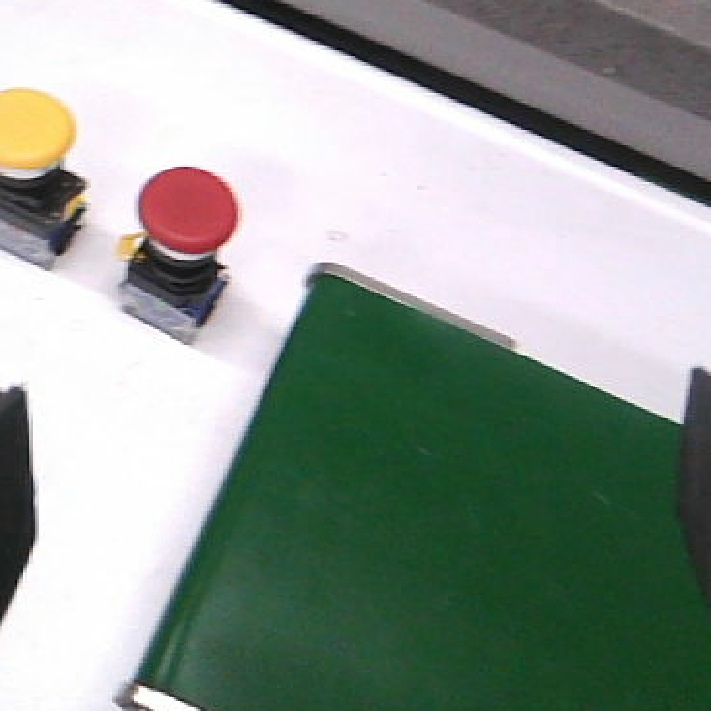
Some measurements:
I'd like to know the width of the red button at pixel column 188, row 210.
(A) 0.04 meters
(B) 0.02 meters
(A)
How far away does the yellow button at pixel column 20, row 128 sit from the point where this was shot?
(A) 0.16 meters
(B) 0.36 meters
(B)
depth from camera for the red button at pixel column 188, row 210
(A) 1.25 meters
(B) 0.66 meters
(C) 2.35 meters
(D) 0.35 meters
(D)
